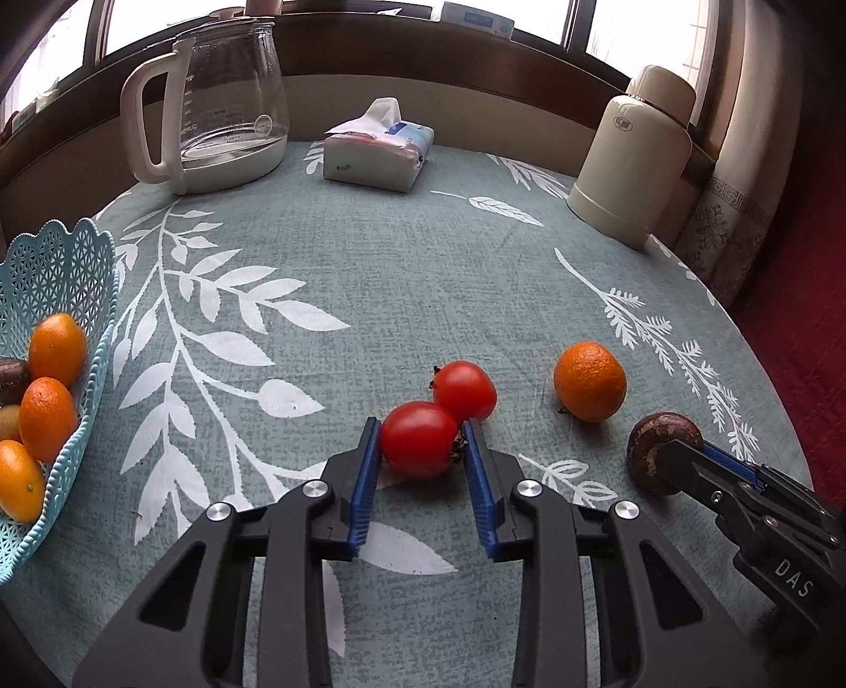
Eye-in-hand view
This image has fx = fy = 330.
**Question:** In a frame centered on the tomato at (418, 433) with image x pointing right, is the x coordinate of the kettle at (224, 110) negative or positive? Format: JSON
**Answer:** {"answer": "negative"}

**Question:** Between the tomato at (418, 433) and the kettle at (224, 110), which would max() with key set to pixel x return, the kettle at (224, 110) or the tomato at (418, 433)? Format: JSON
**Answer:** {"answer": "the tomato"}

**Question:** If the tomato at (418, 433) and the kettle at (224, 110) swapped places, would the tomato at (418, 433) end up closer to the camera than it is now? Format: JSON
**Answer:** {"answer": "no"}

